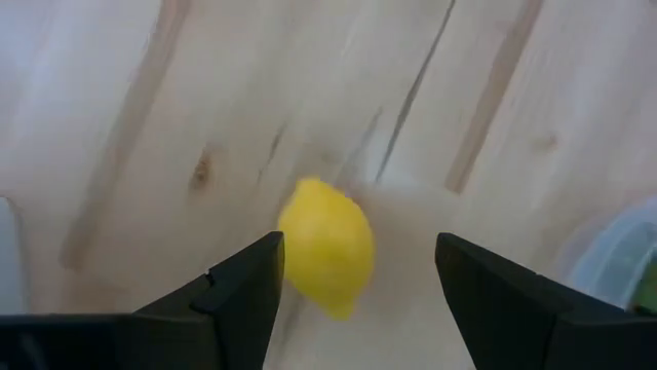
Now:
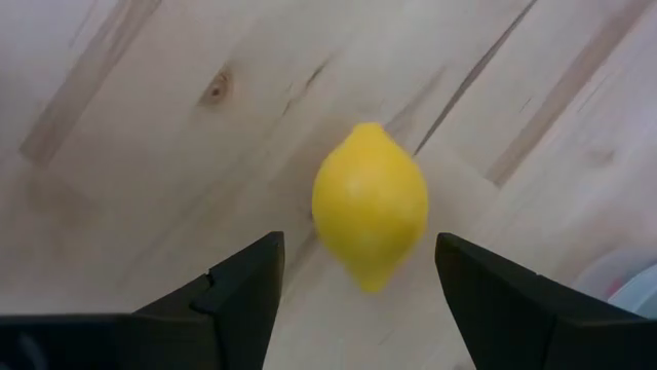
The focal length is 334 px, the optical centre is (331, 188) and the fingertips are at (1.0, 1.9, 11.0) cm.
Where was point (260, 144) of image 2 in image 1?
[243, 211]
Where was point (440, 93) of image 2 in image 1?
[383, 127]
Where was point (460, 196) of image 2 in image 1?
[426, 209]
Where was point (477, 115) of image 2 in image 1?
[421, 137]
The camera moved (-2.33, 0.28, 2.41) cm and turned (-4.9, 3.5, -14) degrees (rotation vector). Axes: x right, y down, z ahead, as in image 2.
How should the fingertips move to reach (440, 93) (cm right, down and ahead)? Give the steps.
Match in image 1: (383, 127)
Lens distortion: small
With the camera's turn undone = (383, 127) rotated by (4.9, -3.5, 14) degrees = (380, 110)
Shift in x = 380 − 440 = -60 px
Pixels from centre = 380 − 331 = 49 px
Depth = (focal length × move right − pixels from centre × move ahead) ÷ shift = (334 × (-2.33) − 49 × 2.41) ÷ (-60) = (-778.22 − 118.09) ÷ (-60) = -896.31 ÷ (-60) = 14.9 cm
Right of the camera = (x − centre x) × depth ÷ focal length = (440 − 331) × 14.9 ÷ 334 = 4.9 cm
Down from the camera = (y − centre y) × depth ÷ focal length = (93 − 188) × 14.9 ÷ 334 = -4.2 cm
From the fingertips = (right, down, depth) − fingertips = (4.9, -4.2, 14.9) − (1.0, 1.9, 11.0) = (3.9, -6.1, 3.9) cm
Between the fingers? no
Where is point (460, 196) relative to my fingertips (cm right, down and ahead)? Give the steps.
Match in image 1: (426, 209)
Lens distortion: small
With the camera's turn undone = (426, 209) rotated by (4.9, -3.5, 14) degrees = (400, 200)
Shift in x = 400 − 460 = -60 px
Pixels from centre = 400 − 331 = 69 px
Depth = (focal length × move right − pixels from centre × move ahead) ÷ shift = (334 × (-2.33) − 69 × 2.41) ÷ (-60) = (-778.22 − 166.29) ÷ (-60) = -944.51 ÷ (-60) = 15.7 cm
Right of the camera = (x − centre x) × depth ÷ focal length = (460 − 331) × 15.7 ÷ 334 = 6.1 cm
Down from the camera = (y − centre y) × depth ÷ focal length = (196 − 188) × 15.7 ÷ 334 = 0.4 cm
From the fingertips = (right, down, depth) − fingertips = (6.1, 0.4, 15.7) − (1.0, 1.9, 11.0) = (5.1, -1.5, 4.7) cm
Between the fingers? no
